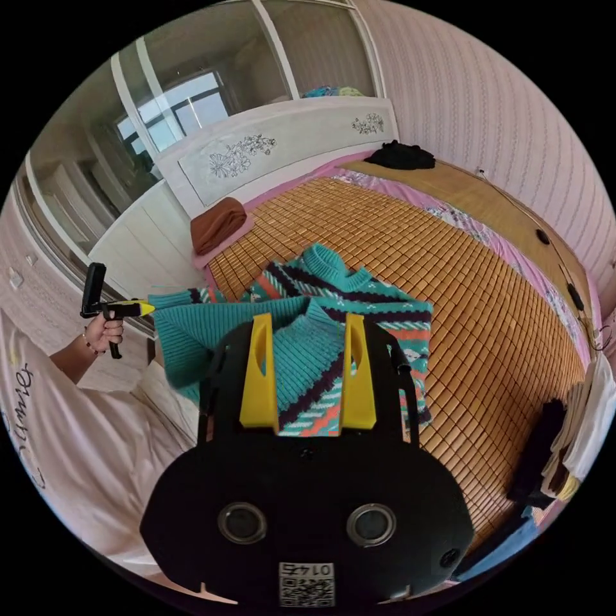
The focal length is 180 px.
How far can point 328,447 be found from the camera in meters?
0.046

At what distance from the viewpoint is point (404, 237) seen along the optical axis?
447 millimetres

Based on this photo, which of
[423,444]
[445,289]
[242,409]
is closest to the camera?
[242,409]

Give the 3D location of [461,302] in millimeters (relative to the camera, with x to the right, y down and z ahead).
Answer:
(354, -27, 323)

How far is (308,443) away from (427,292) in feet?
1.389

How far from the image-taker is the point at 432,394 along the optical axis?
0.845ft

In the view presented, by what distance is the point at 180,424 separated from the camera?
25.4 centimetres

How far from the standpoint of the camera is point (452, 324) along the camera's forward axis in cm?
30.8

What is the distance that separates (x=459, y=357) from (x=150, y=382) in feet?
2.061

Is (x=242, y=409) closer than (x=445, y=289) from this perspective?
Yes

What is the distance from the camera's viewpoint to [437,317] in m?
0.323

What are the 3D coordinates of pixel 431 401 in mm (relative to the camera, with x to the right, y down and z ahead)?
(221, 154, 253)

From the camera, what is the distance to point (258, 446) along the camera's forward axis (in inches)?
1.79

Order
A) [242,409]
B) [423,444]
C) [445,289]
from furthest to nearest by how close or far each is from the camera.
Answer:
1. [445,289]
2. [423,444]
3. [242,409]

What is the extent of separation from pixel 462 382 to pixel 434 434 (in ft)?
0.361

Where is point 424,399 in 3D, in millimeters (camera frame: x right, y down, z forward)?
(208, 150, 258)

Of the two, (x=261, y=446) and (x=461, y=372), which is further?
(x=461, y=372)

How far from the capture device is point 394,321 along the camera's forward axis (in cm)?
31.8

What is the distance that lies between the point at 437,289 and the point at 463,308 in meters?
0.078

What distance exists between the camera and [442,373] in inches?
10.62

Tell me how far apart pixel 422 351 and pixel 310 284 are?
0.835 feet

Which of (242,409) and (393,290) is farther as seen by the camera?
(393,290)

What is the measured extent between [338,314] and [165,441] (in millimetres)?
401
